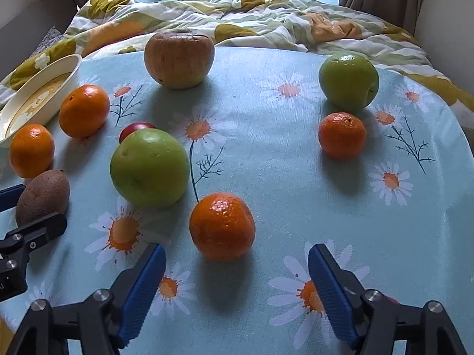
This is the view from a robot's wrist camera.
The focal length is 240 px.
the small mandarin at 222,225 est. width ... 34 mm
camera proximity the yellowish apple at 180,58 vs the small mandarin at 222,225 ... The small mandarin
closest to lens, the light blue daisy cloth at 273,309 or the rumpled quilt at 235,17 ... The light blue daisy cloth
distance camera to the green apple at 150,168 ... 128 mm
